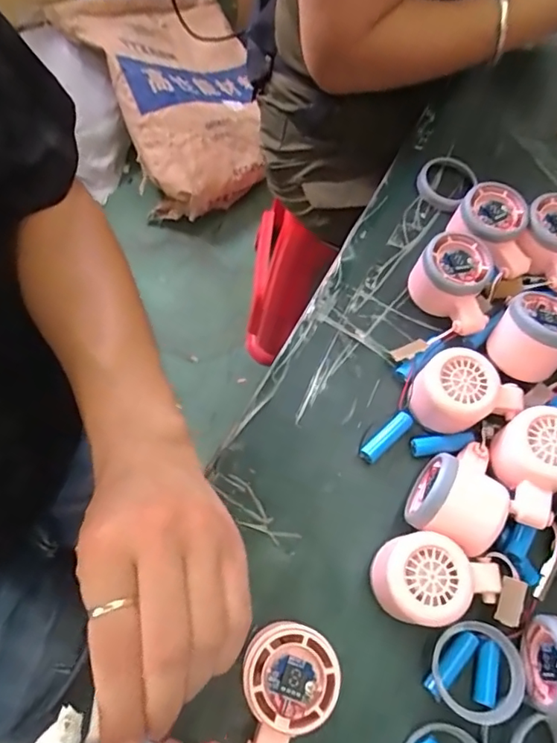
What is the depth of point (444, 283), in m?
0.43
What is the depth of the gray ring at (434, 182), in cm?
53.7
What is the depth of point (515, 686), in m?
0.35
